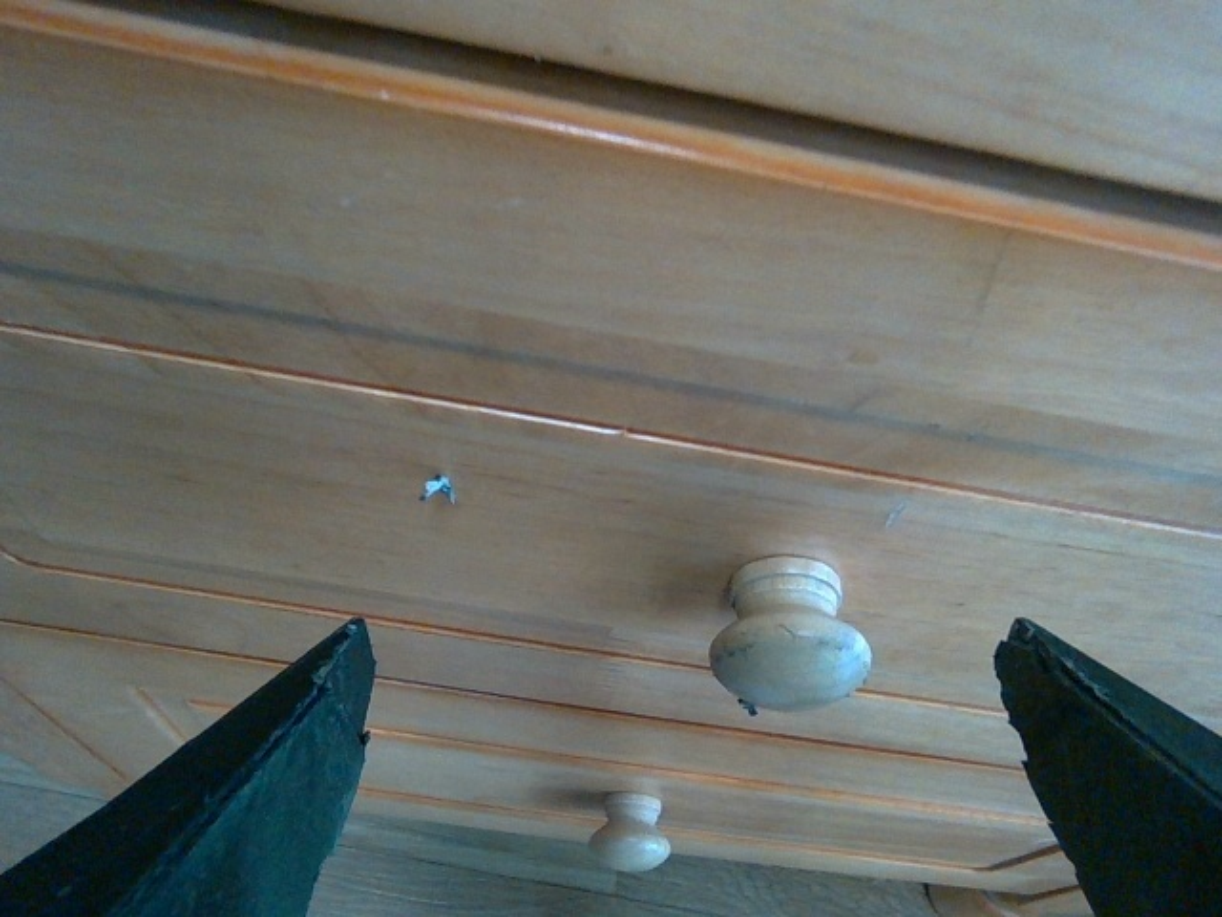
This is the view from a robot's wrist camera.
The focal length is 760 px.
the pale knob located at 625,845 camera range: 23.0 cm
width of the pale knob located at 625,845 in scene: 2.0 cm
